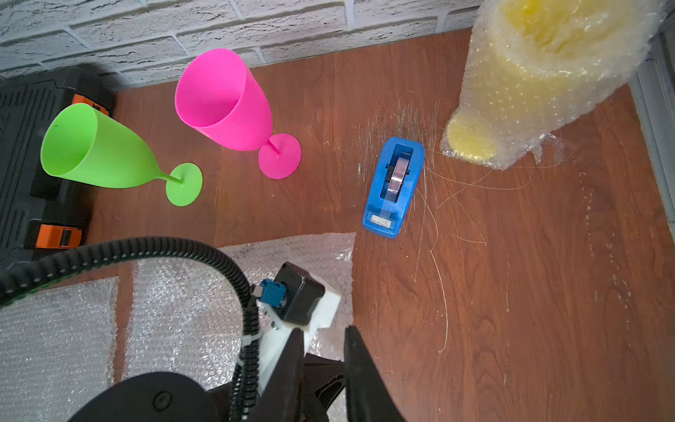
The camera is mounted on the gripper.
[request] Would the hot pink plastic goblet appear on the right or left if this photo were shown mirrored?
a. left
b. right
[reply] b
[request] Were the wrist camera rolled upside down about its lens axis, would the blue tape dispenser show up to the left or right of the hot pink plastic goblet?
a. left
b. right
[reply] a
